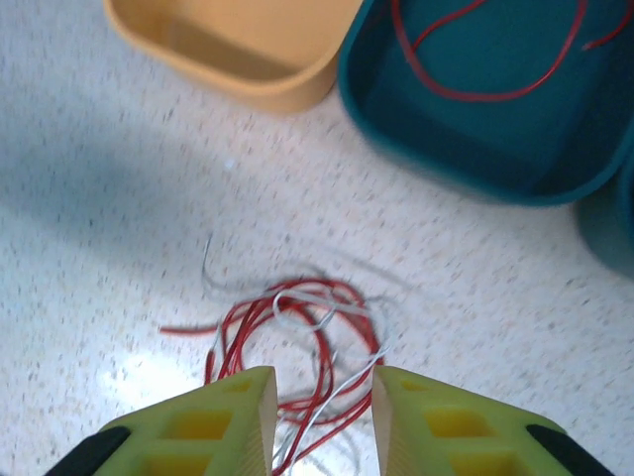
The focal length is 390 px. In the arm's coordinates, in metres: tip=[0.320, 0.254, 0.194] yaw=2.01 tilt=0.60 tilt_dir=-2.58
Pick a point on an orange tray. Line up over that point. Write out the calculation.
Orange tray: pixel (267, 52)
Where the gripper would land: (345, 326)
Error right in the picture ≈ -0.054 m
Error up in the picture ≈ 0.205 m
Picture right, in the arm's axes = (cos(yaw), sin(yaw)) = (cos(2.01), sin(2.01)) = (-0.425, 0.905)
Picture up, in the arm's axes = (-sin(yaw), cos(yaw)) = (-0.905, -0.425)
Move = error right × picture right + error up × picture up = -0.054 × (-0.425, 0.905) + 0.205 × (-0.905, -0.425) = (-0.163, -0.136) m
New position = tip + move = (0.320, 0.254) + (-0.163, -0.136) = (0.157, 0.118) m
Distance to move = √((-0.163)² + (-0.136)²) = 0.212 m
Lined up to begin with (within 0.02 m)? 0.212 ≥ 0.02, so no
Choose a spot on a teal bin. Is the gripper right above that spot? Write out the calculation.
Teal bin: pixel (545, 148)
Where the gripper would land: (345, 326)
Error right in the picture ≈ 0.141 m
Error up in the picture ≈ 0.121 m
Picture right, in the arm's axes = (cos(yaw), sin(yaw)) = (cos(2.01), sin(2.01)) = (-0.425, 0.905)
Picture up, in the arm's axes = (-sin(yaw), cos(yaw)) = (-0.905, -0.425)
Move = error right × picture right + error up × picture up = 0.141 × (-0.425, 0.905) + 0.121 × (-0.905, -0.425) = (-0.169, 0.076) m
New position = tip + move = (0.320, 0.254) + (-0.169, 0.076) = (0.151, 0.330) m
Distance to move = √((-0.169)² + 0.076²) = 0.185 m
Lined up (within 0.02 m)? 0.185 ≥ 0.02, so no
